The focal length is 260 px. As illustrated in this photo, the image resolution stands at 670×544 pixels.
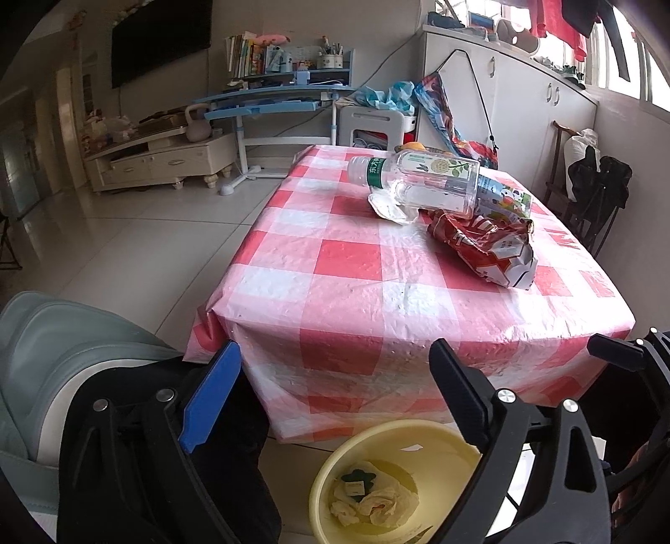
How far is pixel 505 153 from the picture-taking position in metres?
1.136

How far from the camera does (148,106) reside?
1.403 m

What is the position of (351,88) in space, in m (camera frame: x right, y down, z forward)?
(0.086, -0.907, 1.039)

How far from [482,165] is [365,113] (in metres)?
0.693

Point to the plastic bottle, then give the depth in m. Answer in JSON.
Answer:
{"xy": [419, 178], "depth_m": 0.261}

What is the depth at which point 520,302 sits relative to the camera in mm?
192

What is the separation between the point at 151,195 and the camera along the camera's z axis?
1458 mm

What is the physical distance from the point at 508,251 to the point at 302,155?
17.28 inches

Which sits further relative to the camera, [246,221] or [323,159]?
[246,221]

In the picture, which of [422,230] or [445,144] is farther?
[445,144]

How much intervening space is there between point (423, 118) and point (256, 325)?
1376mm

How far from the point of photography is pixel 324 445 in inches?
18.53

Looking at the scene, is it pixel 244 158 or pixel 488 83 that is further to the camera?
pixel 244 158

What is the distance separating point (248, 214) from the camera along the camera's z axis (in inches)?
47.60

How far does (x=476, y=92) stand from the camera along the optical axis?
3.145 feet

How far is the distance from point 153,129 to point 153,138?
0.129 metres

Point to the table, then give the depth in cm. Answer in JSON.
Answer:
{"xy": [356, 293], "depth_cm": 19.8}

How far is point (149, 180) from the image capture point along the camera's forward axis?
4.730 ft

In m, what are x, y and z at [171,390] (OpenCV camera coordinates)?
(-0.056, 0.041, 0.070)
